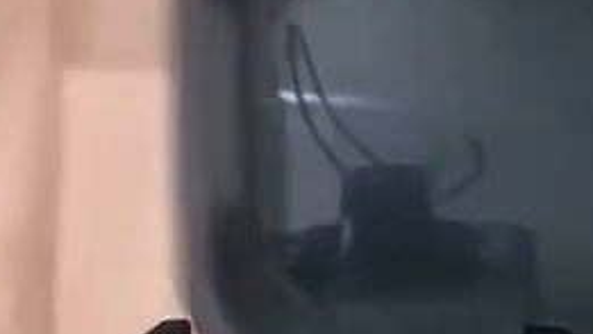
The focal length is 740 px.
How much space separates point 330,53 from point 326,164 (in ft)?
0.129

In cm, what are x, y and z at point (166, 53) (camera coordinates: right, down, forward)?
(-4.7, -4.1, 27.4)

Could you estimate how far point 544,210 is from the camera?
0.821ft

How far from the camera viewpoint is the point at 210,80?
27.1 centimetres

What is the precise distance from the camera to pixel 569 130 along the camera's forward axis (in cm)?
25.2

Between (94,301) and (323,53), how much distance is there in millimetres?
124

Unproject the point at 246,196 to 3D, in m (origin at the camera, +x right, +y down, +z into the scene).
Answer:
(-0.018, 0.011, 0.264)

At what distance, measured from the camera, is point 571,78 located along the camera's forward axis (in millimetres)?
254

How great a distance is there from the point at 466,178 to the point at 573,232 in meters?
0.040

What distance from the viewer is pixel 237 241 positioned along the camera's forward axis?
0.261 meters

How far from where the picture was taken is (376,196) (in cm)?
25.8

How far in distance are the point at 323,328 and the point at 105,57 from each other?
0.127 m

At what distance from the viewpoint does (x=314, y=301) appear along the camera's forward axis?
259mm

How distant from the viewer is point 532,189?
0.824ft

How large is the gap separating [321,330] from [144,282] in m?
0.068

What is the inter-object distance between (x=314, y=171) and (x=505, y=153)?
0.216 feet

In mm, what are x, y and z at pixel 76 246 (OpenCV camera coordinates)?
(-82, 30, 273)

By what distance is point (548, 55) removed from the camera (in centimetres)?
25.6
